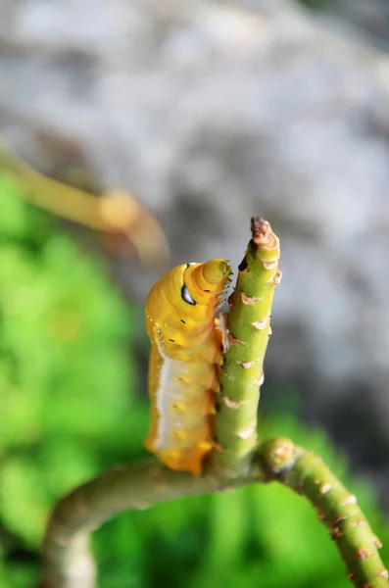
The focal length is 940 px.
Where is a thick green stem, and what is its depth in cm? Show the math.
Location: (246, 351)
Endpoints: (228, 474), (264, 221)
Span in the image = √((264 − 228)² + (474 − 221)²) = 256 px
True span ≈ 5.7 cm
Depth = focal length × true span / span in the image = 940 × 5.7 / 256 = 20.9 cm
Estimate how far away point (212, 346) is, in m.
0.23
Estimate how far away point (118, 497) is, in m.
0.26
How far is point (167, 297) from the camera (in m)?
0.21
